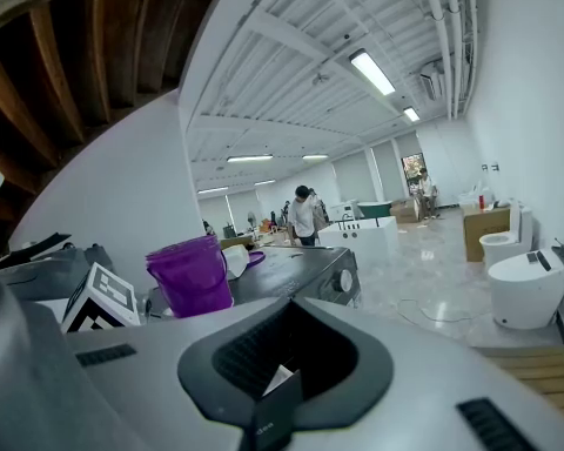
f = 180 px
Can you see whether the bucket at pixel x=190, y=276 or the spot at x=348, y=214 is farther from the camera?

the spot at x=348, y=214

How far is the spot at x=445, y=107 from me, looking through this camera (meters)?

2.606 meters

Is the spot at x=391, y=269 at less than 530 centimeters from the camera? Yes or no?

yes

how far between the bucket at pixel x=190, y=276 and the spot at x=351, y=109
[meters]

3.897 meters

